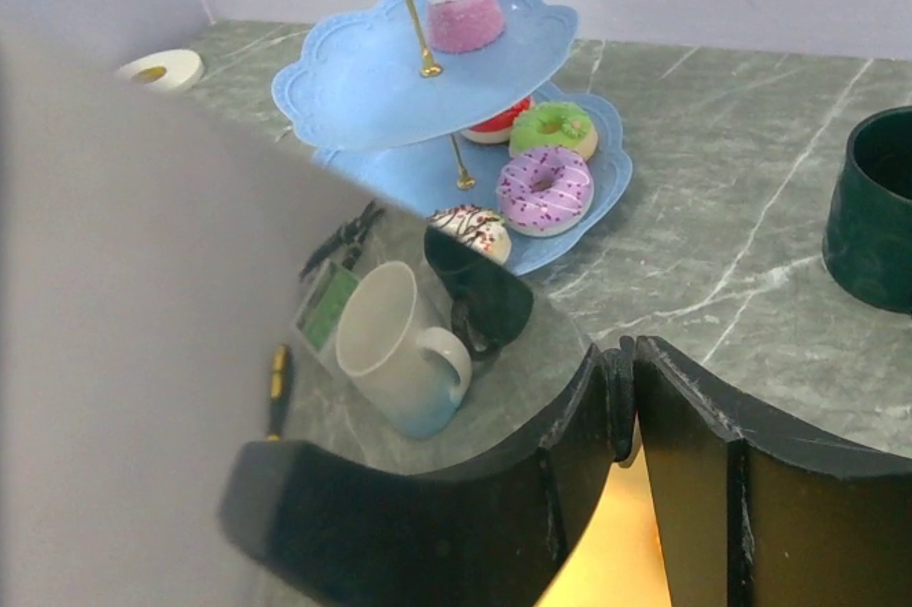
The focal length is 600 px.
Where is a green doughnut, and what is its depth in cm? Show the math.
Pixel: (554, 124)
Edge pixels: (513, 127), (596, 132)
Apparent size = √((596 − 513)² + (132 − 127)²) = 83 px
Actual size ≈ 6.2 cm
Distance = focal length × actual size ÷ apparent size = 600 × 6.2 ÷ 83 = 44.8 cm
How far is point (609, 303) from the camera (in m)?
0.381
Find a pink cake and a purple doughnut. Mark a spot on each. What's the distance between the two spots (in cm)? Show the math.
Pink cake: pixel (466, 18), depth ≈ 39.4 cm
Purple doughnut: pixel (547, 183), depth ≈ 41.6 cm
Offset across the image ≈ 11.9 cm
Depth offset = 41.6 − 39.4 = 2.2 cm
Straight-line distance = √(offset across the image² + depth offset²) = √(11.9² + 2.2²) = 12.1 cm
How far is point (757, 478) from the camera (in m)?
0.069
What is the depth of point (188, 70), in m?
0.683
